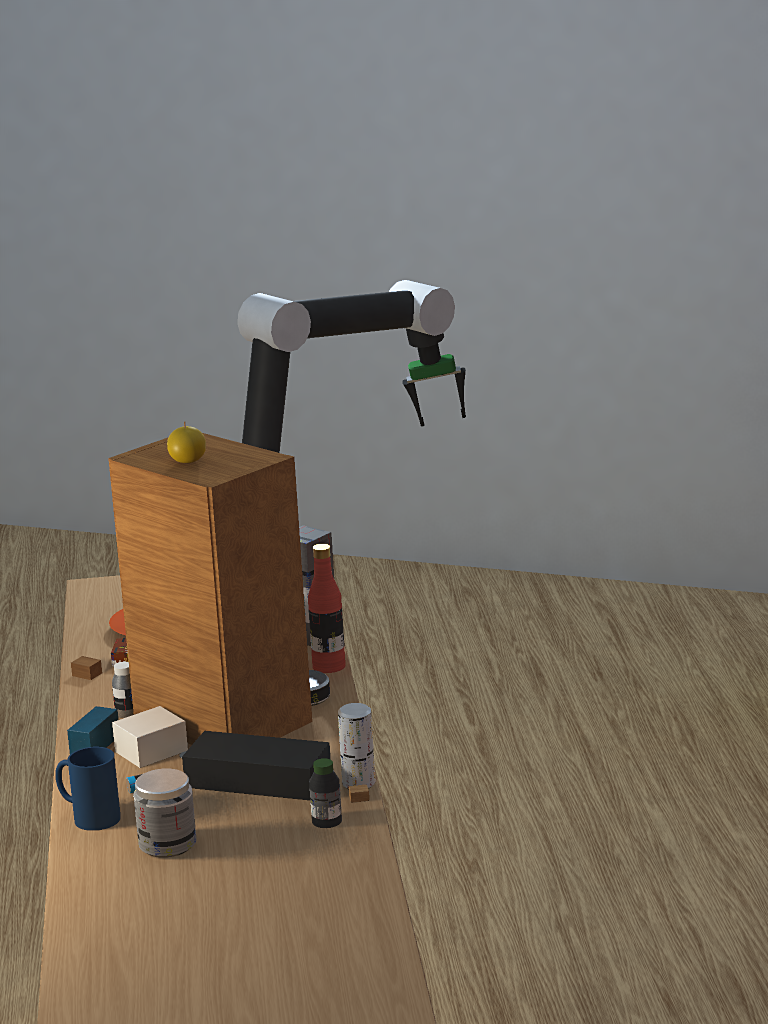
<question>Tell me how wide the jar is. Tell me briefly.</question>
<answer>Best guess: 0.09 m.</answer>
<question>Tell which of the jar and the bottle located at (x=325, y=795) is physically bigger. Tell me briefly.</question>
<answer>Looks like the jar.</answer>
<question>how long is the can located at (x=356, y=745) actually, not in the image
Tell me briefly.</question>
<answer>0.13 m or so.</answer>
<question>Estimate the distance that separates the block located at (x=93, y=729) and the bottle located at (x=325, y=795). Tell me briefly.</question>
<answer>That's roughly 0.49 m.</answer>
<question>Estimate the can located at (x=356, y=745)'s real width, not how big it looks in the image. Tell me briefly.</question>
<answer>About 0.05 m.</answer>
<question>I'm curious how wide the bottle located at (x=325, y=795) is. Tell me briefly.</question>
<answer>0.05 m, roughly.</answer>
